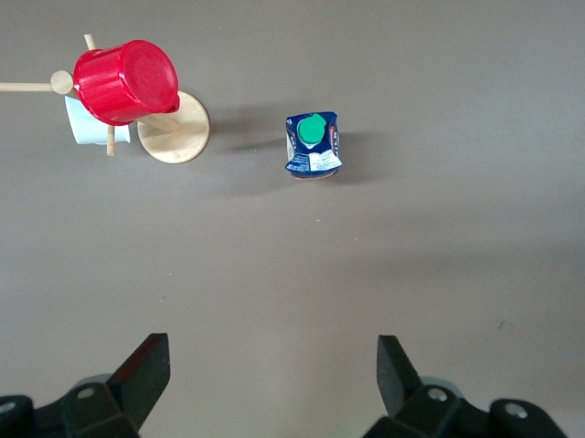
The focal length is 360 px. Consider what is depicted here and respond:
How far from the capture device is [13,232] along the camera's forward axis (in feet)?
2.14

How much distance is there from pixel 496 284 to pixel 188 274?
1.836 ft

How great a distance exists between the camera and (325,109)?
23.95 inches

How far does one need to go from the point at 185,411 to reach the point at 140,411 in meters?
0.66

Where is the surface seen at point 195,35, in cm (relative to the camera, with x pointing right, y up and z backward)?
(-17.1, 32.2, -60.1)

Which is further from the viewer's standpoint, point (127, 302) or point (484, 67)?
point (127, 302)

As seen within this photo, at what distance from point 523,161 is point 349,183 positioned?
11.85 inches

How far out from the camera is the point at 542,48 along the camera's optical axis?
58.5 cm

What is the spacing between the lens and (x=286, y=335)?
66.0cm

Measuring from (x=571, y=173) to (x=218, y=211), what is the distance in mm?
618

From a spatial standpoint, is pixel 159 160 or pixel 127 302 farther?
pixel 127 302

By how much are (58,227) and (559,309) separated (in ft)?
3.05

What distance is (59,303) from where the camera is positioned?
668 millimetres

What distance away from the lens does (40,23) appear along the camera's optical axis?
0.61 m

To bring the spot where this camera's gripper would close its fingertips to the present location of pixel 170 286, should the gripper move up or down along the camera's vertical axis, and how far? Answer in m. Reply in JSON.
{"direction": "down", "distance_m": 0.055}

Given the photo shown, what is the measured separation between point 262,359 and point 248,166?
360 mm

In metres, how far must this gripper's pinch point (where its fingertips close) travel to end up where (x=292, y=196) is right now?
0.48

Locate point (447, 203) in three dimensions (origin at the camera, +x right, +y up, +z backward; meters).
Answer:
(0.267, 0.035, -0.619)

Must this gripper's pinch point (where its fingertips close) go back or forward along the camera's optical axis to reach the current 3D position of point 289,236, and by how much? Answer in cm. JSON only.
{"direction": "forward", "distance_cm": 47.3}

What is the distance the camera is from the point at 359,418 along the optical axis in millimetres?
676

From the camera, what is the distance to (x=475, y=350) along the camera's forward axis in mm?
650

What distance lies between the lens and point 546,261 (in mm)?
625

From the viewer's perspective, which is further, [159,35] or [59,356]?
[59,356]

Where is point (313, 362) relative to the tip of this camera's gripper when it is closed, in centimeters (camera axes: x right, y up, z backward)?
(4.4, -20.1, -50.1)

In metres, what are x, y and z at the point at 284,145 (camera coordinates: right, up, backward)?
(-0.019, 0.135, -0.618)
